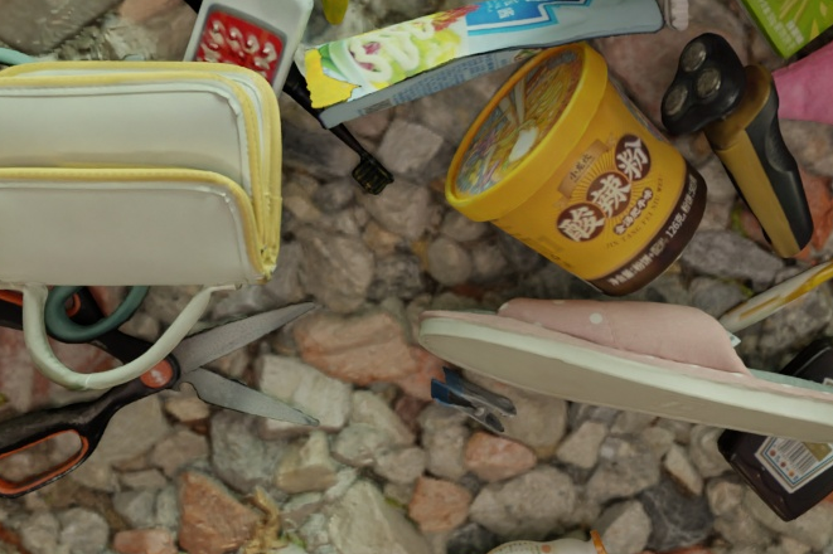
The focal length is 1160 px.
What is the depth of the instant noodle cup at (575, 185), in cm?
66.8
